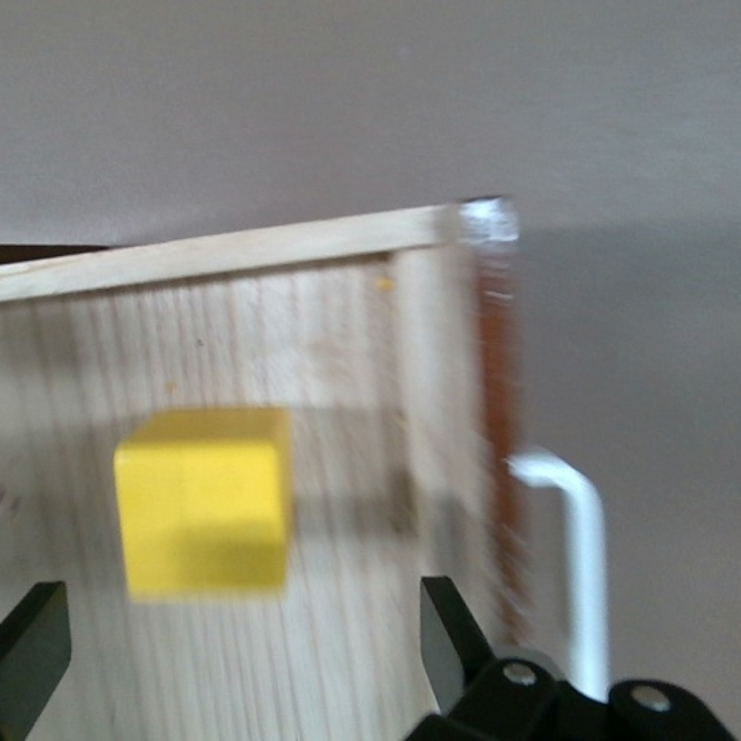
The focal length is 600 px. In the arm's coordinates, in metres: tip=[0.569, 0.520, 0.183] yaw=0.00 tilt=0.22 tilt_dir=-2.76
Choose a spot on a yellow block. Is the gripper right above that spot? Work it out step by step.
Yellow block: at (206, 500)
Spot straight below the gripper: (252, 575)
Offset right in the image ≈ -0.013 m
Offset up in the image ≈ 0.022 m
Image right, in the arm's axes = (cos(yaw), sin(yaw)) = (cos(0.00), sin(0.00)) = (1.000, 0.000)
Image up, in the arm's axes = (-sin(yaw), cos(yaw)) = (0.000, 1.000)
Move = offset right × image right + offset up × image up = -0.013 × (1.000, 0.000) + 0.022 × (0.000, 1.000) = (-0.013, 0.022) m
New position = tip + move = (0.569, 0.520) + (-0.013, 0.022) = (0.556, 0.542) m
Length of the move = √((-0.013)² + 0.022²) = 0.026 m
Lined up (within 0.02 m)? 0.026 ≥ 0.02, so no
